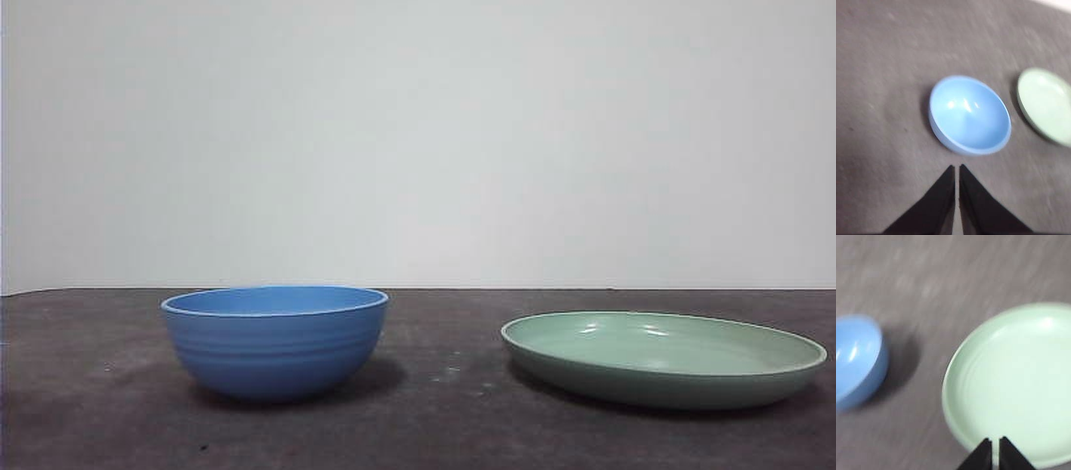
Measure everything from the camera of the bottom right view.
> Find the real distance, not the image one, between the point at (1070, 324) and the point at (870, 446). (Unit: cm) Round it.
27 cm
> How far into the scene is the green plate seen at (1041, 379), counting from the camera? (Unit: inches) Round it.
15 in
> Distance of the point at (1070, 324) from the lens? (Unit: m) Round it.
0.39 m
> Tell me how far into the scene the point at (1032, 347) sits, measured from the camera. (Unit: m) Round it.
0.40 m
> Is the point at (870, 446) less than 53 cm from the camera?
Yes
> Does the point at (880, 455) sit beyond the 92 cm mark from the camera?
No
